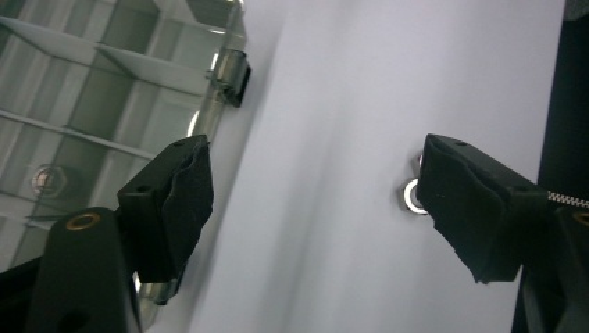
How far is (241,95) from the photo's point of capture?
189mm

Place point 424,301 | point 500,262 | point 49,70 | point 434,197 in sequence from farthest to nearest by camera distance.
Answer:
point 49,70 → point 424,301 → point 434,197 → point 500,262

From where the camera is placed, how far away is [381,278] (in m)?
0.181

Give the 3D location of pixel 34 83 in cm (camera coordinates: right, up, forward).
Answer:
(-17.4, 5.5, 20.0)

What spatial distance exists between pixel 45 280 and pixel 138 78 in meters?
0.172

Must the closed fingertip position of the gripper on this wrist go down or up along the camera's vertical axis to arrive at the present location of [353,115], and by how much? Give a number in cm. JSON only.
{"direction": "up", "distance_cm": 2.8}

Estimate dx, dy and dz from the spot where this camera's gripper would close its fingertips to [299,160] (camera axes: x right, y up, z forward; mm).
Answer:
(-2, -1, 85)

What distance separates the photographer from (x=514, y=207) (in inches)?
2.69

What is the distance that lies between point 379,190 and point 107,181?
0.565 feet

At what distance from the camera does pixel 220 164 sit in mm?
193

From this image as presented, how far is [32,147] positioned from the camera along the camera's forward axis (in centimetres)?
19.4

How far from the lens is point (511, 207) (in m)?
0.068

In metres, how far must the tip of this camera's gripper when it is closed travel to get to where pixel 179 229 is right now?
0.050

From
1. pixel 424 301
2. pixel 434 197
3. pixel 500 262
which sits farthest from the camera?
pixel 424 301

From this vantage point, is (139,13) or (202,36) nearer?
(139,13)

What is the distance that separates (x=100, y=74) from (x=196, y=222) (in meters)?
0.130

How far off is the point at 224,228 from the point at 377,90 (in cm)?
13.2

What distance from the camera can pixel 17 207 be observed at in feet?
0.618

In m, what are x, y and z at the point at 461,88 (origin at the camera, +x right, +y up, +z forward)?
(0.110, 0.052, 0.198)

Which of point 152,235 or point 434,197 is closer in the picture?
point 152,235

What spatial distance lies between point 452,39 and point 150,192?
0.705 feet

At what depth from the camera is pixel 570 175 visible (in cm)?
18.8

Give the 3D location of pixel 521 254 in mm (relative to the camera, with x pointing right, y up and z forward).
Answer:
(54, -21, 71)

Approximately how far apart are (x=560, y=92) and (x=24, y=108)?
0.353 metres

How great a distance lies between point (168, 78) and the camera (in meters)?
0.179

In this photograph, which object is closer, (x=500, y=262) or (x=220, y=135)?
(x=500, y=262)

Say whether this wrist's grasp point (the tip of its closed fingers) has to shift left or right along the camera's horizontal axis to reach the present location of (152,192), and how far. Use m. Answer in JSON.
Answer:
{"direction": "left", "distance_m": 0.038}
